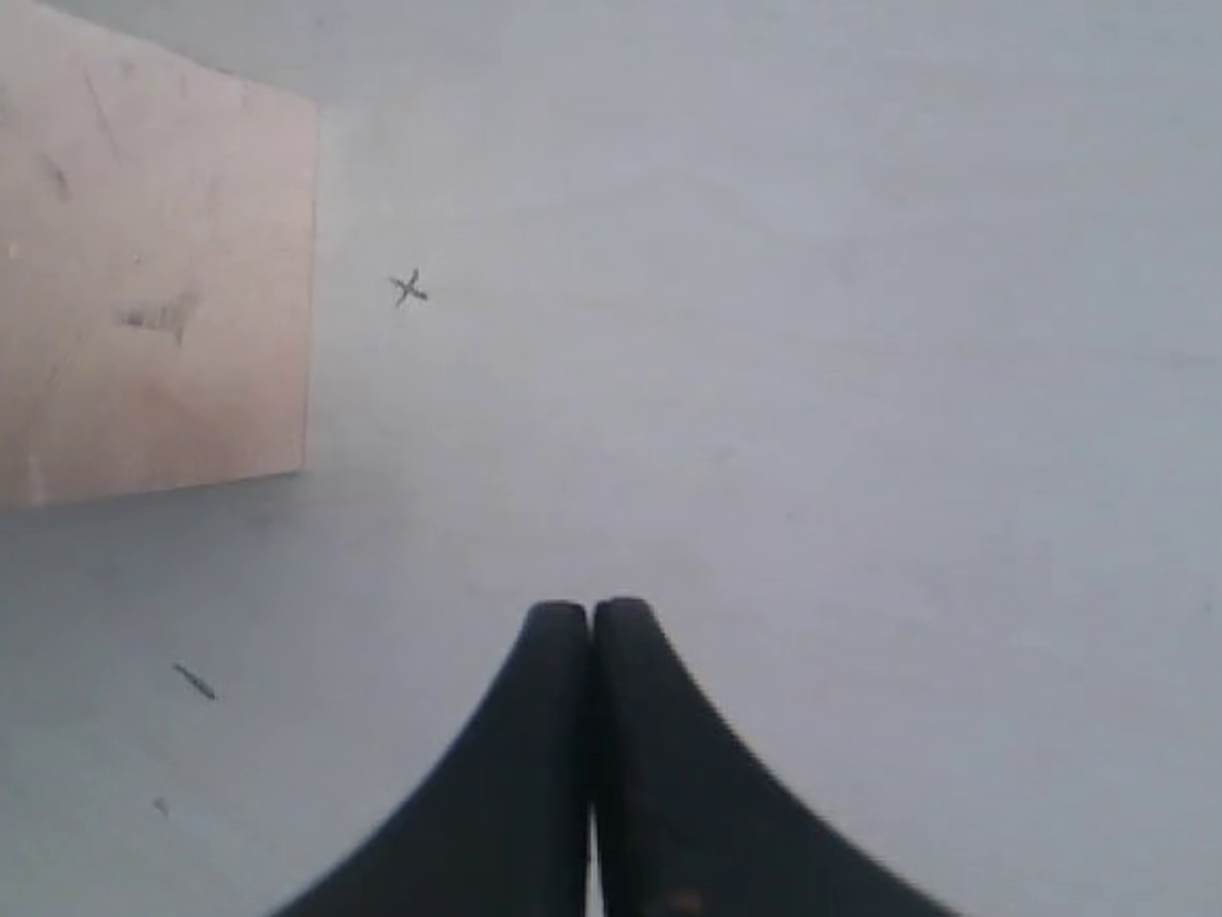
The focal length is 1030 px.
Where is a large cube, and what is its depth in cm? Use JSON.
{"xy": [110, 194], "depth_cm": 17.5}
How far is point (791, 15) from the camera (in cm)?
17.9
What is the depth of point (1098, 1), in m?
0.159
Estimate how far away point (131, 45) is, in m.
0.177
